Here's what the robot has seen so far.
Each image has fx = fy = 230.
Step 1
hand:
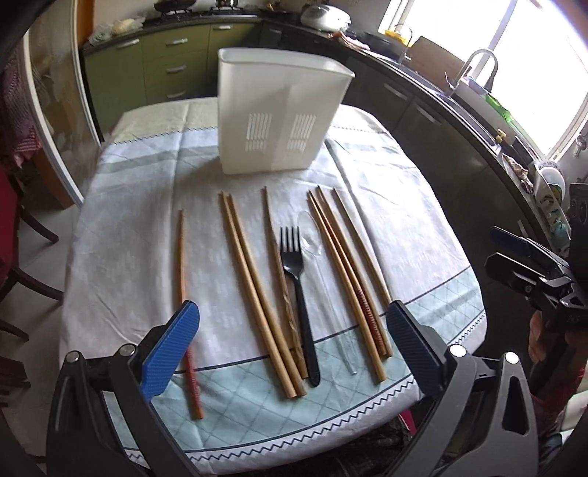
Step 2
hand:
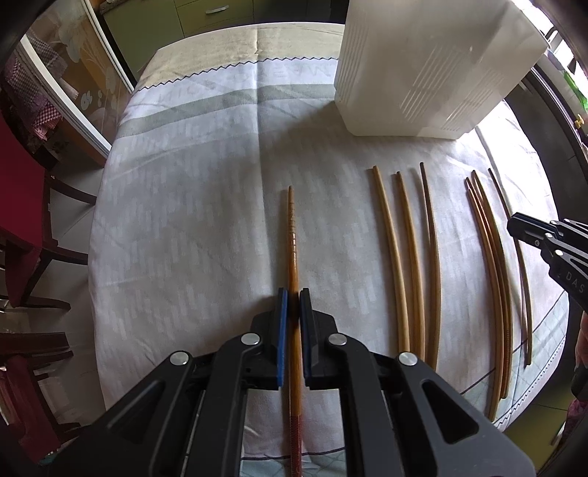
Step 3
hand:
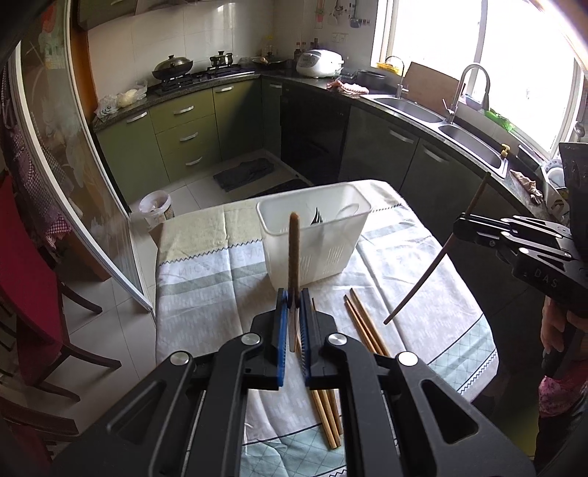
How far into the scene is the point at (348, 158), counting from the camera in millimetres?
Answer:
1190
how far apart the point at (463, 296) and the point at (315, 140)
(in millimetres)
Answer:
1235
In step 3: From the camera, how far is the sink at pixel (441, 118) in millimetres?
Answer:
946
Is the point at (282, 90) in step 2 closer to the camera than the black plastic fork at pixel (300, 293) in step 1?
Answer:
yep
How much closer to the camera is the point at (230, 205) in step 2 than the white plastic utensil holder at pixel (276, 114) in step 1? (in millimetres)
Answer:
78
